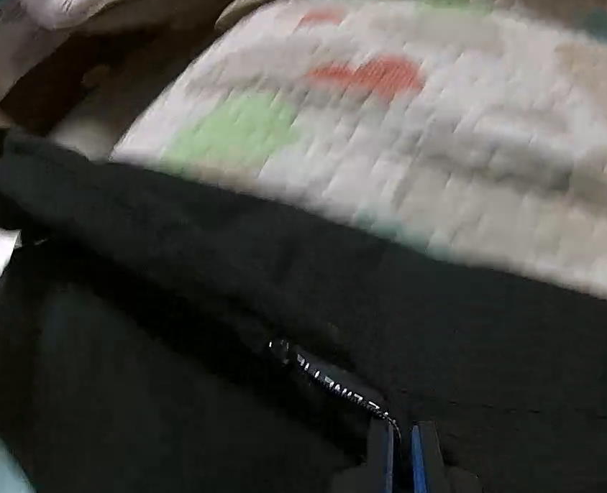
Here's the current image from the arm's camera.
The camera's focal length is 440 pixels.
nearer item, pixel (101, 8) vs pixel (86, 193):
Pixel (86, 193).
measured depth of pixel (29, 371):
0.199 metres.
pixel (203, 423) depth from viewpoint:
0.156 metres.
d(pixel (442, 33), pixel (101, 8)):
0.514 metres.
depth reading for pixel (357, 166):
0.267 metres.
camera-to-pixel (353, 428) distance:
0.138 metres.
